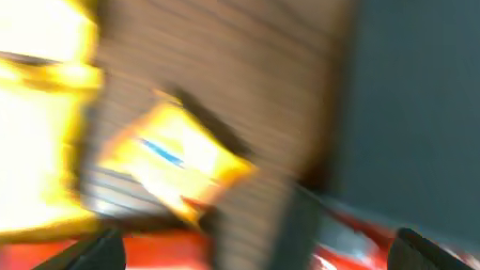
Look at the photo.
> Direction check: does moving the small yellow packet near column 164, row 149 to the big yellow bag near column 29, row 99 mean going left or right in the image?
left
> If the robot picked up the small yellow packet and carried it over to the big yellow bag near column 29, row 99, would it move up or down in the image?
up
